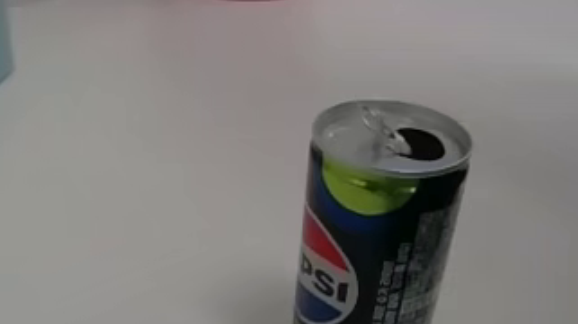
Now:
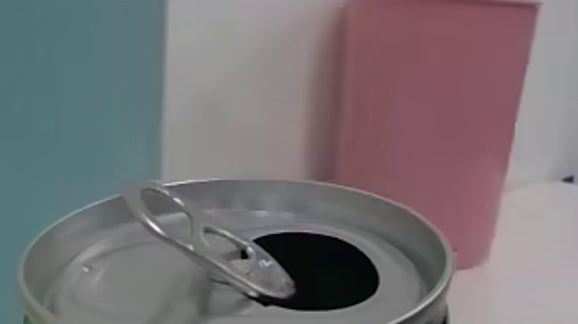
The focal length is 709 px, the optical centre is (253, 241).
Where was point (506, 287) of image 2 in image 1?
[325, 8]
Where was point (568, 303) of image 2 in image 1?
[373, 17]
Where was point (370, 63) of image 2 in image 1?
out of view
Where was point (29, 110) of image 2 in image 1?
out of view
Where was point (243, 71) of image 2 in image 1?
out of view
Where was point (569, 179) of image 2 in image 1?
out of view
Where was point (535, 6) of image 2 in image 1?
out of view
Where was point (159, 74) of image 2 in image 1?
out of view
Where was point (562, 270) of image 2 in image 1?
out of view
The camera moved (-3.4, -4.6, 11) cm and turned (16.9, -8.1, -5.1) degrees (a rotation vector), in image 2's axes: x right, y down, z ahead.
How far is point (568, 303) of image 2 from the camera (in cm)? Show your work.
In image 1: (373, 17)
Lens distortion: small
With the camera's turn undone = (373, 17) rotated by (-16.9, 8.1, 5.1) degrees = (482, 245)
Parallax in x = 482 - 568 = -86 px
Pixels from centre = 482 - 253 = 229 px
Depth = (focal length × move right - pixels from centre × move ahead) / parallax = (709 × (-3.4) - 229 × 11) / (-86) = (-2410.6 - 2519) / (-86) = -4929.6 / (-86) = 57.3 cm
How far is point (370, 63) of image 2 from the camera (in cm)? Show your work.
In image 1: out of view, so can't triangulate
Estimated depth ≈ 58.1 cm
